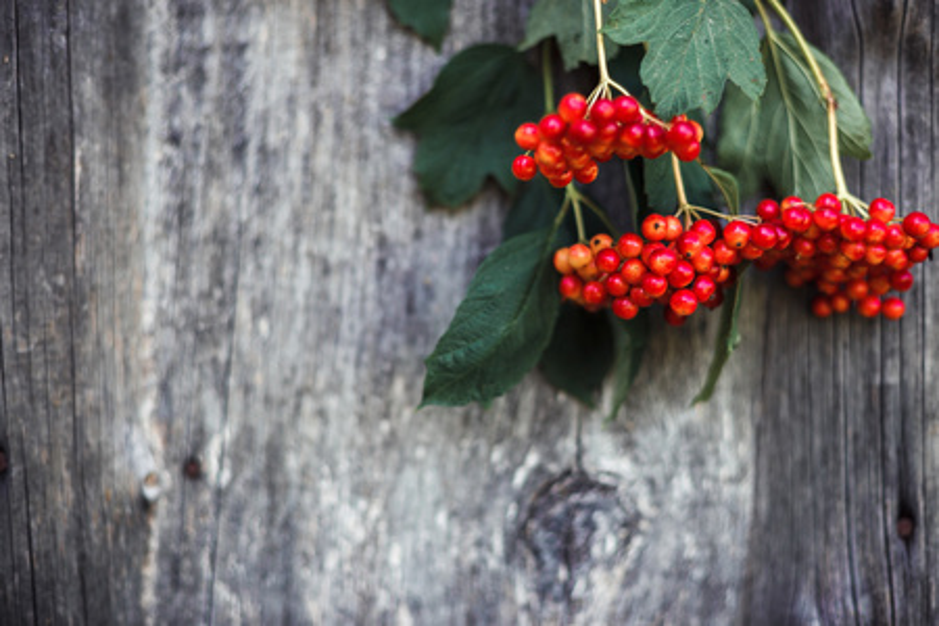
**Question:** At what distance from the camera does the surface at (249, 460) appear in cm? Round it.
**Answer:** 38

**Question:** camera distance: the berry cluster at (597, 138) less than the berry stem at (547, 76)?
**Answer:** Yes

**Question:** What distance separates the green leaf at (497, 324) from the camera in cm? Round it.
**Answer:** 35

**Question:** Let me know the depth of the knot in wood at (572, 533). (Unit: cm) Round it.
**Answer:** 39

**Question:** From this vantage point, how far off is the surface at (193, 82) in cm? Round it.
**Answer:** 37

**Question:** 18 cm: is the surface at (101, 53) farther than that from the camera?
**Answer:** Yes

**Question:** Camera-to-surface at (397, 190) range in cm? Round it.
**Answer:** 38

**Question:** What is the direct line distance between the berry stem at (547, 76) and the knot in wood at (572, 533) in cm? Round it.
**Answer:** 17

